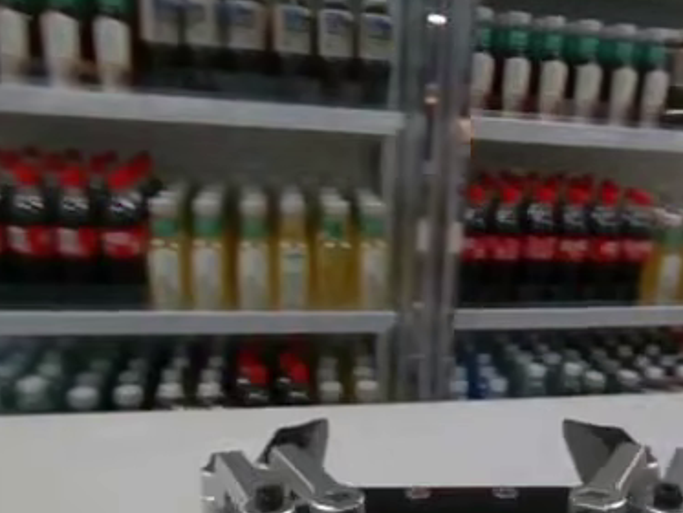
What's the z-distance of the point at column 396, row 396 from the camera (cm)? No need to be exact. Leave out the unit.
113

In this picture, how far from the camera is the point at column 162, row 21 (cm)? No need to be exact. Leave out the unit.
102

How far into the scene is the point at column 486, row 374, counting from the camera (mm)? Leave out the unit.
1234

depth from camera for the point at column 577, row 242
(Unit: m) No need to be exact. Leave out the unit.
1.15

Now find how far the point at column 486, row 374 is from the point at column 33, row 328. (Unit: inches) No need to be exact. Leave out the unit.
33

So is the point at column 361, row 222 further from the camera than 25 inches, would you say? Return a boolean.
True

